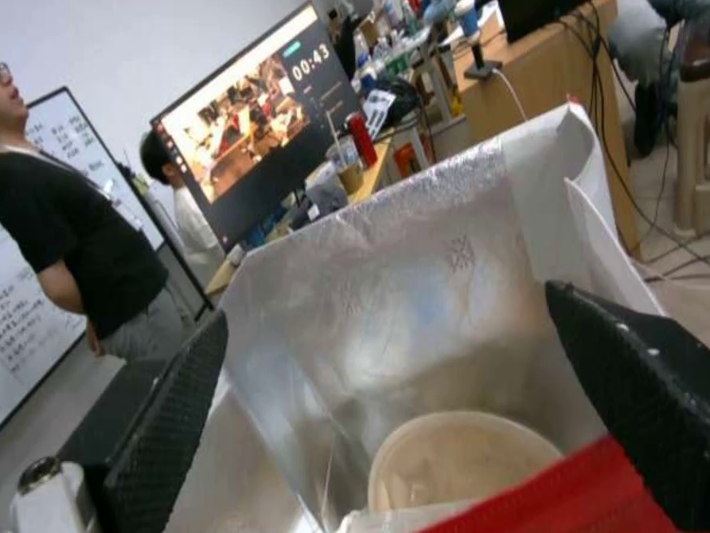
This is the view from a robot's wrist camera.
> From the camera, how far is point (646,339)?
Roughly 0.09 m from the viewpoint.
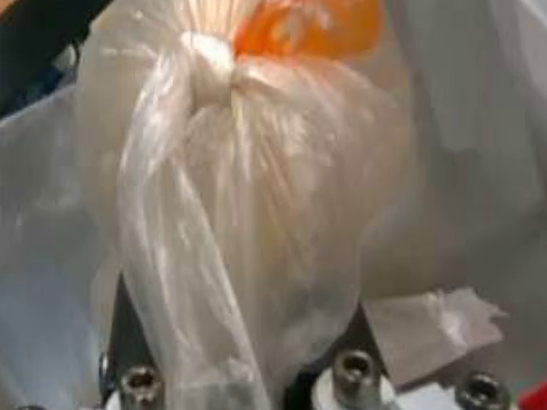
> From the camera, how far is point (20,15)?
Roughly 1.14 m from the viewpoint.
